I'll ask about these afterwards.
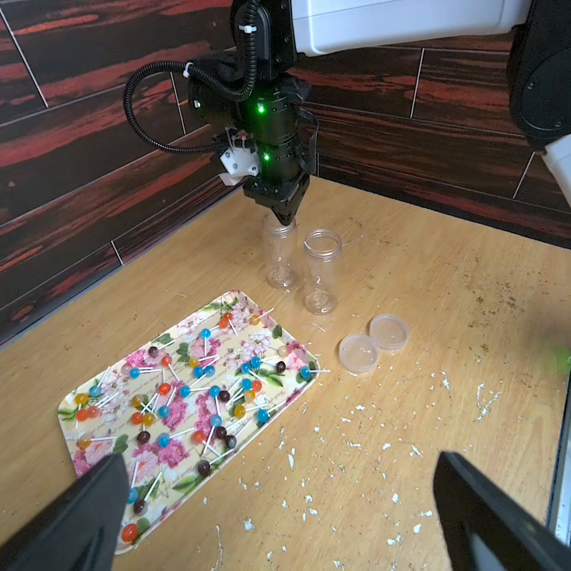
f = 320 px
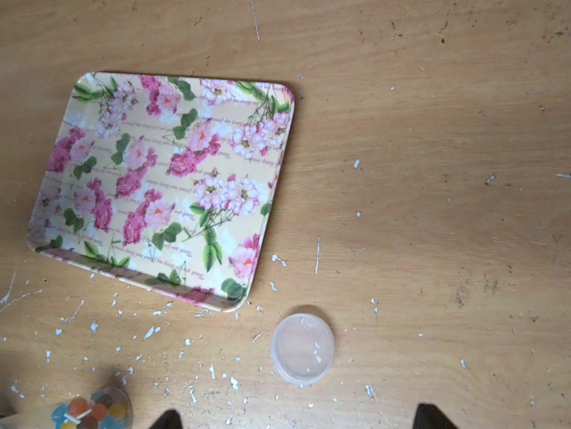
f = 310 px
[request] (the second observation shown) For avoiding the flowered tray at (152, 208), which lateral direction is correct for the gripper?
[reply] right
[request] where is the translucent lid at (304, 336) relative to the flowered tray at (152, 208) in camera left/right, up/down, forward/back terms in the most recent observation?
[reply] right: 16.1 cm; down: 11.2 cm; back: 6.4 cm
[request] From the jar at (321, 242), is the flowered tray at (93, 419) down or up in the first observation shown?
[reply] down
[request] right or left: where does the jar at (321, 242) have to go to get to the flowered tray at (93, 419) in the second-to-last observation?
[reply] left
